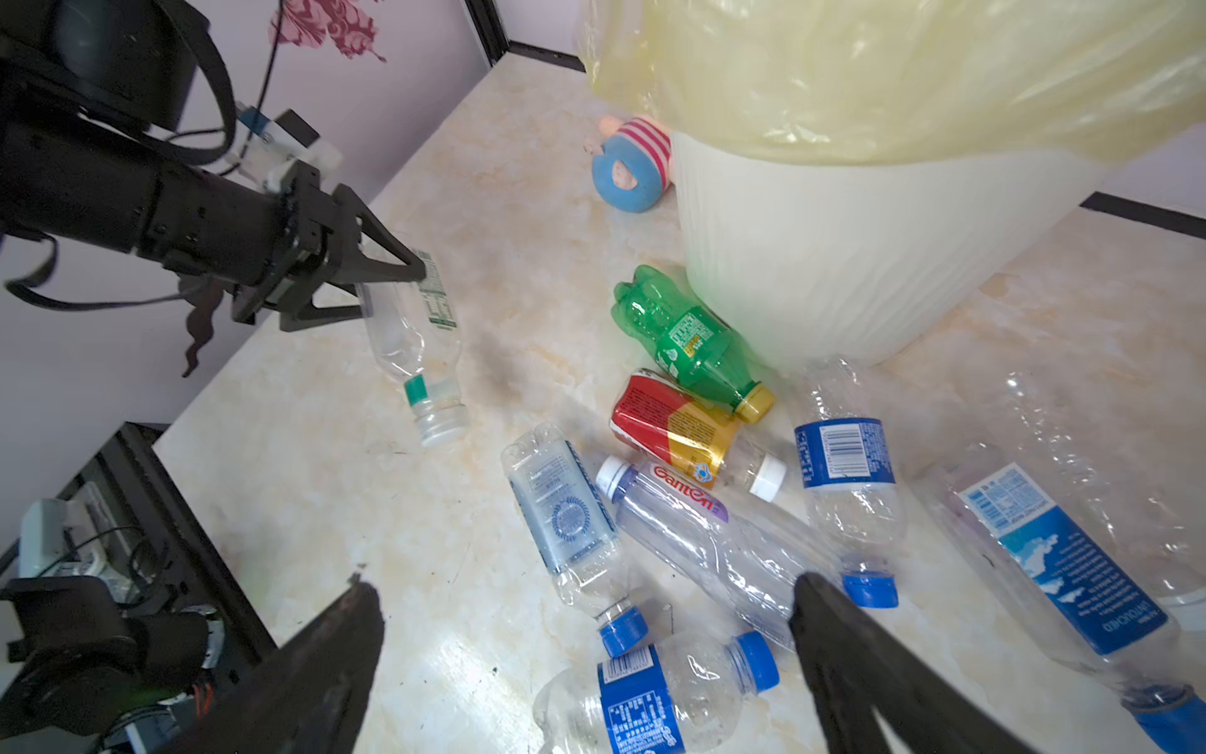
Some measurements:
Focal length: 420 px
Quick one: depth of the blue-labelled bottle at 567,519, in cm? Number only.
31.1

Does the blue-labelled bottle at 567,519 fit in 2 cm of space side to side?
nope

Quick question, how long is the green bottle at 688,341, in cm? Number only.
15.5

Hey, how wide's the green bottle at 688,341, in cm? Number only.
5.7

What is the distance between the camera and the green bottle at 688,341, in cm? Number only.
34.0

